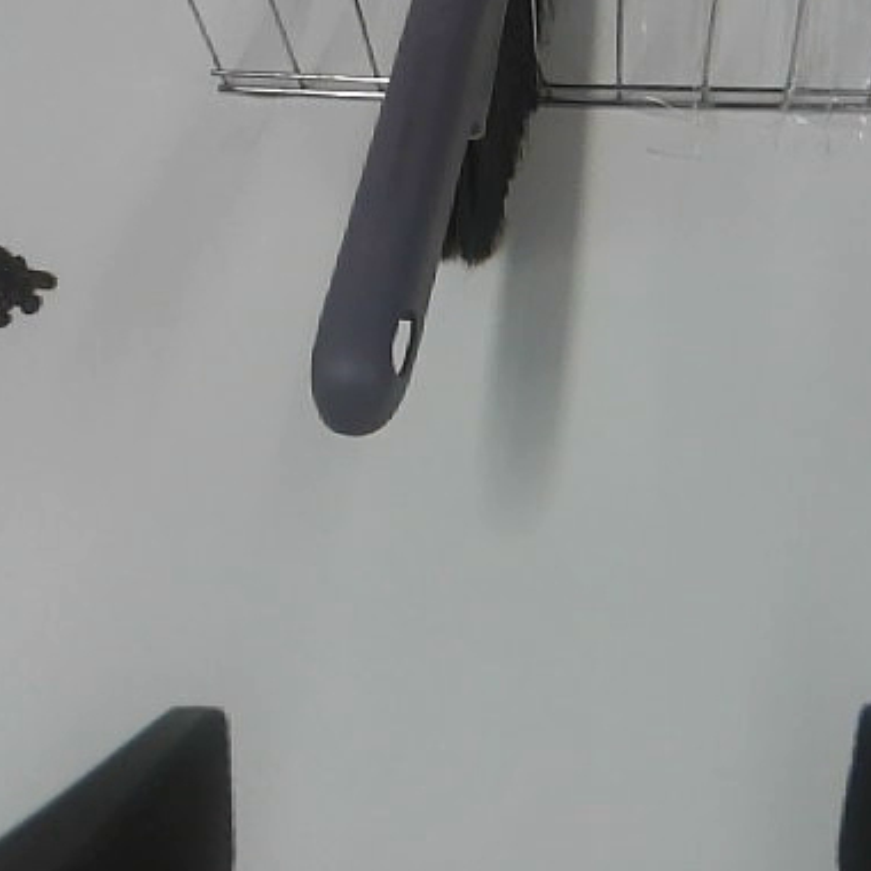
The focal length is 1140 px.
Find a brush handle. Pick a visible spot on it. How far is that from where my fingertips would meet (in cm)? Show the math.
Where the fingertips would meet: pixel (539, 786), depth ≈ 12.0 cm
Brush handle: pixel (436, 99), depth ≈ 37.5 cm
Ahead = object depth − fingertip depth = 37.5 − 12.0 = 25.5 cm
Right of the fingertips ≈ -3.3 cm
Down from the fingertips ≈ -15.8 cm
Distance = √(ahead² + right² + down²) = √(25.5² + (-3.3)² + (-15.8)²) = 30.2 cm
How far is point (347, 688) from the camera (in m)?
0.447
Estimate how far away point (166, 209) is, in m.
0.520
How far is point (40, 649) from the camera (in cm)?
46.1
